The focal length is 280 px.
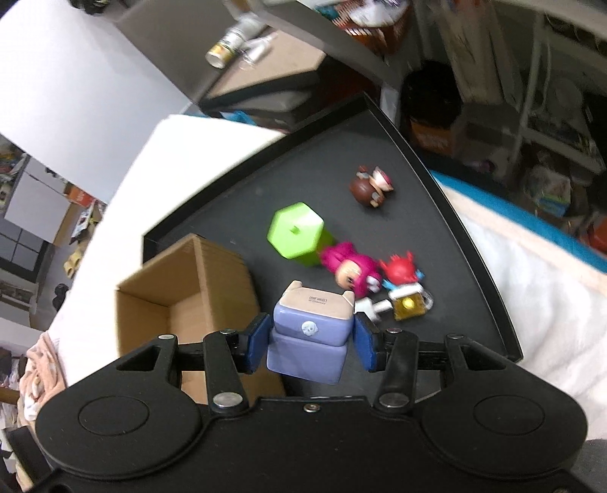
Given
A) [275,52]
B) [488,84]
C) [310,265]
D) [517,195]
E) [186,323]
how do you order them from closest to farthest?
[310,265], [186,323], [488,84], [517,195], [275,52]

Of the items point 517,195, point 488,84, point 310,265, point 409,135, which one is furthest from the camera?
point 409,135

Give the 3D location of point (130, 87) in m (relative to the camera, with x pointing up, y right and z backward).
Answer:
(0.890, -0.997, -1.121)

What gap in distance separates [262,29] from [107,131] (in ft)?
3.520

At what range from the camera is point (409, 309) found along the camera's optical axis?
0.788 feet

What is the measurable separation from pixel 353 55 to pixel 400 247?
13.55 inches

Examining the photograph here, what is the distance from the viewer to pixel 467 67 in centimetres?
40.1

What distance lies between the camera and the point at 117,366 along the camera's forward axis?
6.3cm

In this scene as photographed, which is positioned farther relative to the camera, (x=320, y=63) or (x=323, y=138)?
(x=320, y=63)

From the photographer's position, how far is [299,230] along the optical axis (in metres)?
0.274

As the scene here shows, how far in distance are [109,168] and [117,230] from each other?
1.069 metres

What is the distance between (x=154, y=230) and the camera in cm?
41.3

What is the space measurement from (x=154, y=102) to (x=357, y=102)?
1.505m

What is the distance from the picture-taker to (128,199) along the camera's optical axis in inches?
22.19

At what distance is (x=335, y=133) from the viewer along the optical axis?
1.164ft

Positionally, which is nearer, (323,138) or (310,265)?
(310,265)

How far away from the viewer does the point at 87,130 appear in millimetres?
1041

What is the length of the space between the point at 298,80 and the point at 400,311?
0.420 m

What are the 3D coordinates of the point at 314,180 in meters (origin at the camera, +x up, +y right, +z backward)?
(0.086, 0.002, -0.343)

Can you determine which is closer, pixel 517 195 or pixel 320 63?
pixel 320 63

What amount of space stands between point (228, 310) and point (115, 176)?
155.7cm

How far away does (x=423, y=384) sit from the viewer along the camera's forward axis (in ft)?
0.734

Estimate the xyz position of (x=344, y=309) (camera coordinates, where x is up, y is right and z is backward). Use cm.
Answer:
(-2.7, 1.5, -12.9)
